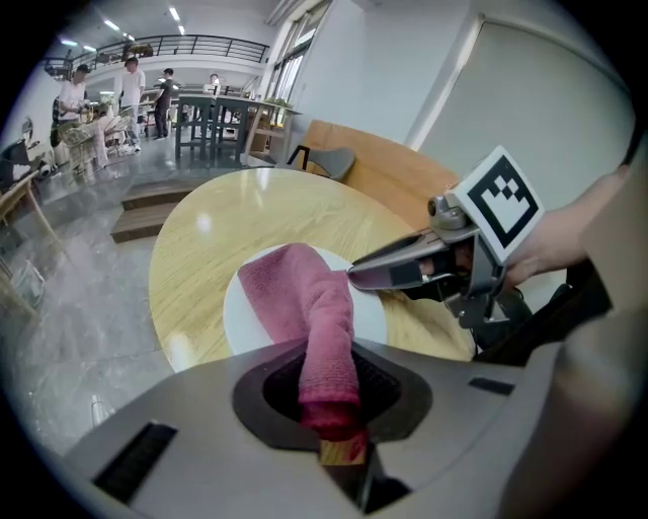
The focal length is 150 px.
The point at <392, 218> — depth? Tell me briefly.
It's 45.5 cm away.

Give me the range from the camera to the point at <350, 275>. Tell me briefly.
That's 16.9 cm.

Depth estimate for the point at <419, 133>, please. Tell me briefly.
It's roughly 78.1 cm from the lens.

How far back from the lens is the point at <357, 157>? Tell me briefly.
Approximately 106.4 cm.

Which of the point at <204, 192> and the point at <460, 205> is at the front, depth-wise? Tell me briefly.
The point at <460, 205>.

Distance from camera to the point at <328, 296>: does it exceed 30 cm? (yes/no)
No.

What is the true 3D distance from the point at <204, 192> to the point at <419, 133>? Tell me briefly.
That's roughly 129.2 cm.

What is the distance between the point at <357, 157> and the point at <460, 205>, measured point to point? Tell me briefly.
Looks like 124.4 cm.

